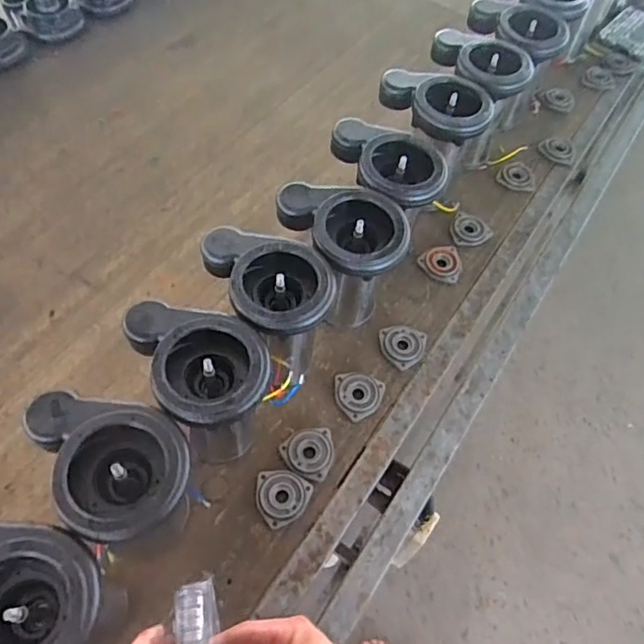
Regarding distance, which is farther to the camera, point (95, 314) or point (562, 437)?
point (562, 437)

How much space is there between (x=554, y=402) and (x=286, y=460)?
1305 millimetres

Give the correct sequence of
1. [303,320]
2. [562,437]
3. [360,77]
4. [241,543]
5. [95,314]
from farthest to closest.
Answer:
[562,437], [360,77], [95,314], [241,543], [303,320]

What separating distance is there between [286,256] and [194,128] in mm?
532

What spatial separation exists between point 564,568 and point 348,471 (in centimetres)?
111.0

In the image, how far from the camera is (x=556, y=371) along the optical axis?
178.5 centimetres

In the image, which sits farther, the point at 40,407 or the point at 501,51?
the point at 501,51

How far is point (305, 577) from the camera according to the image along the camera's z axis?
0.624m

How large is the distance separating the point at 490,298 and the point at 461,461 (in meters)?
0.857

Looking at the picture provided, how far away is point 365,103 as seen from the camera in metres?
1.067

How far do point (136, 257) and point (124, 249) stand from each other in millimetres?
28

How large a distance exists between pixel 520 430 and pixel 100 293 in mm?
1332

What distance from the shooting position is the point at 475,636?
1.351 m

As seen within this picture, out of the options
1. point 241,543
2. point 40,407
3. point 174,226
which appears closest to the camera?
point 40,407

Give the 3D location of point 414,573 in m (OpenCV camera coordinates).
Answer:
(0.243, 0.663, 1.422)

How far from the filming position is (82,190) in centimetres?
91.6

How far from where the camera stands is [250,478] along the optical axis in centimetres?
68.3

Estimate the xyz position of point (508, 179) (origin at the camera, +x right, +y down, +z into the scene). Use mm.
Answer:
(342, -261, 988)

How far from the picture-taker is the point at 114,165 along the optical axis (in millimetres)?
959

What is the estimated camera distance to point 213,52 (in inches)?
46.80

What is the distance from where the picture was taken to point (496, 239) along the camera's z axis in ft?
2.993

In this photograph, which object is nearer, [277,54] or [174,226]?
[174,226]

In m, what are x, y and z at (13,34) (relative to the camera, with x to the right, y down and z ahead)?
(-0.609, -0.569, 1.065)
